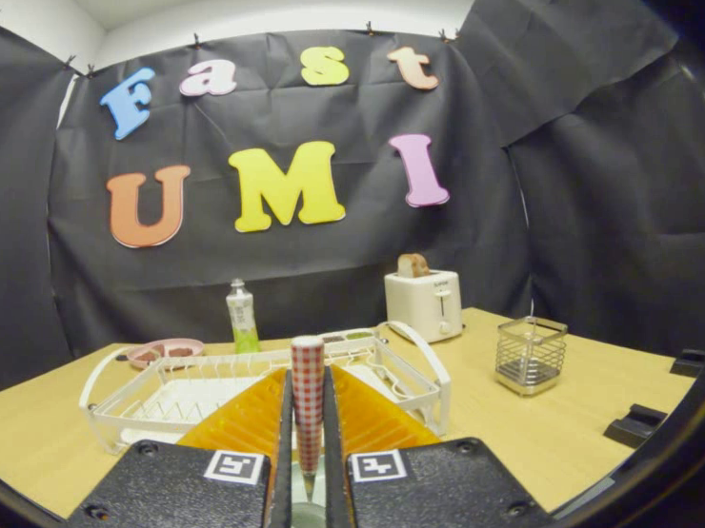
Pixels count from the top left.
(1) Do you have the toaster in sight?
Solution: yes
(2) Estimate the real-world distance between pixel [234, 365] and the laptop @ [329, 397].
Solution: can't see any laptop
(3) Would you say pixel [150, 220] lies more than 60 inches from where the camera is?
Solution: no
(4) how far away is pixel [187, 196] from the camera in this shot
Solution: ~32.9 inches
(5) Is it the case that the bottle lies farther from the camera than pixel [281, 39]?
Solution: no
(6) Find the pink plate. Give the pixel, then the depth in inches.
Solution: [166, 349], 26.2 inches
